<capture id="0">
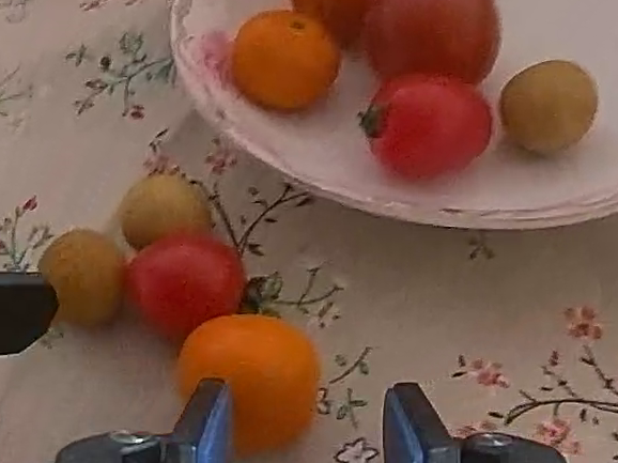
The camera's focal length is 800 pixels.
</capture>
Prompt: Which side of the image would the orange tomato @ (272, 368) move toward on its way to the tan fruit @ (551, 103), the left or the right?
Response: Right

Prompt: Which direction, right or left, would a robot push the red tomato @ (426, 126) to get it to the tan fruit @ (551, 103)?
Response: Right

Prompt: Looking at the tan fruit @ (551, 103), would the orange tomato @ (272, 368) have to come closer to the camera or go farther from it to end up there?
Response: Farther

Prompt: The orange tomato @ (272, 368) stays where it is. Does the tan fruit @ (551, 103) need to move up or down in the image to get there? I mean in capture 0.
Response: Down

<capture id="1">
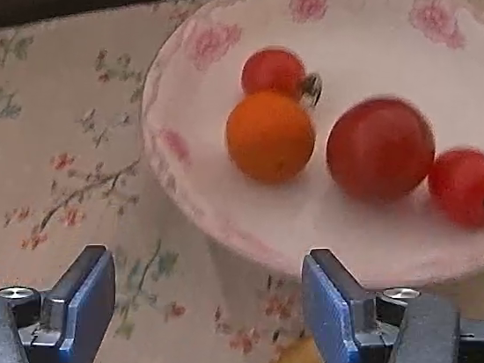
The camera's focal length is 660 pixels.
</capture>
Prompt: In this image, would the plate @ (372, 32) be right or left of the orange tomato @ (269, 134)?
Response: Right

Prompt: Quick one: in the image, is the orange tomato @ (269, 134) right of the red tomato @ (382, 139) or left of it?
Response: Left

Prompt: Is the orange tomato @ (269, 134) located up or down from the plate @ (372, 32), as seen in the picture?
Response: Down

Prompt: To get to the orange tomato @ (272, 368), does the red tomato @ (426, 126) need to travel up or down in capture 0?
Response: Down

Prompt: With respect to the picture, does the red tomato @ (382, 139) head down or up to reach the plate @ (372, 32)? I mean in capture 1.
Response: Up

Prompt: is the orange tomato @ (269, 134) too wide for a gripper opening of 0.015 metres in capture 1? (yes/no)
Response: Yes

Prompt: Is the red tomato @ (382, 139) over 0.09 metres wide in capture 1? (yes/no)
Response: No

